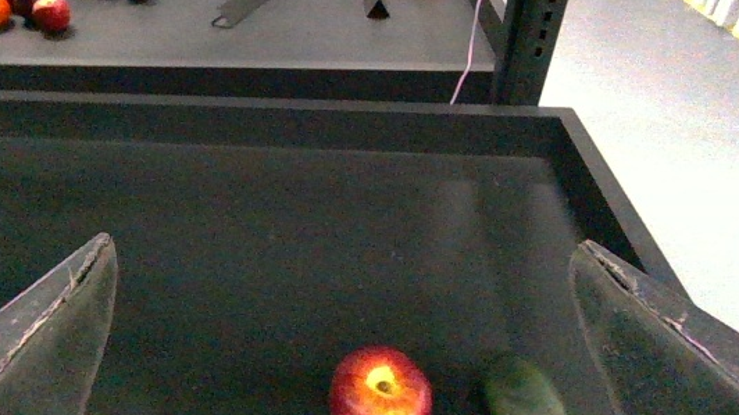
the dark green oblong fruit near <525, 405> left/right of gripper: right
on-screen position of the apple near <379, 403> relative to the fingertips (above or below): below
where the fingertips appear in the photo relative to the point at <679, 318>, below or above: above
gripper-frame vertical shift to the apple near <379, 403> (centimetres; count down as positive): +31.7
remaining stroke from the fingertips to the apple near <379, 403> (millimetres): 184
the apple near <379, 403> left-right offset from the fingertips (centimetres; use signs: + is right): +5.4
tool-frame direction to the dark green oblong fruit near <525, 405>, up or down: down
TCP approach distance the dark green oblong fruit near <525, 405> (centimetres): 19.2
